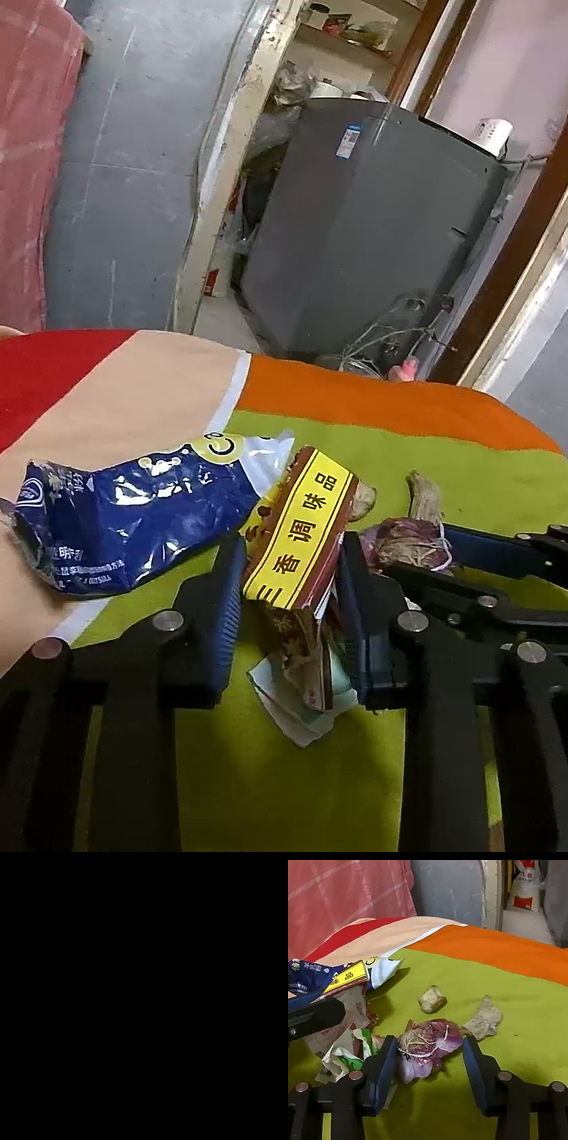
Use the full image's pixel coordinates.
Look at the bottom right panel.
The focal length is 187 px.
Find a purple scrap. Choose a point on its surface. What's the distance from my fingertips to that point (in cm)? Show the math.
Where the fingertips would meet: pixel (429, 1043), depth ≈ 12.9 cm
Purple scrap: pixel (426, 1044), depth ≈ 11.0 cm
Ahead = object depth - fingertip depth = 11.0 - 12.9 = -1.9 cm
Right of the fingertips ≈ -0.2 cm
Down from the fingertips ≈ -0.4 cm
Distance = sqrt(ahead^2 + right^2 + down^2) = sqrt((-1.9)^2 + (-0.2)^2 + (-0.4)^2) = 2.0 cm
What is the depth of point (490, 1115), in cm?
6.3
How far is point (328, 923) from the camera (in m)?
0.285
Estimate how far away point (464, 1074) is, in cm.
11.3
